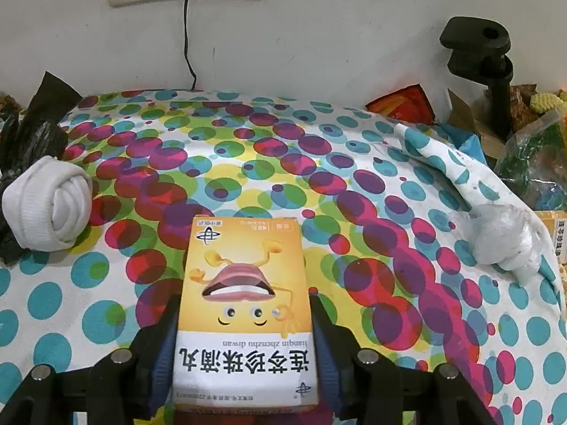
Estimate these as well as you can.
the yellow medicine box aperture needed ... 5.0 centimeters
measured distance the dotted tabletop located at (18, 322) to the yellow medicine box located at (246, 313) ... 13.1 centimeters
